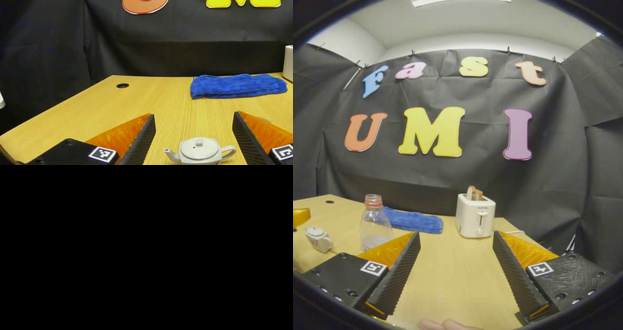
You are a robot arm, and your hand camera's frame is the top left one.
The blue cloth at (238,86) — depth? 40.5 centimetres
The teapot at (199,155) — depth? 15.7 centimetres
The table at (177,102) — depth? 43.9 centimetres
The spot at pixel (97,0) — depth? 70.1 centimetres
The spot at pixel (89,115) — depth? 40.2 centimetres
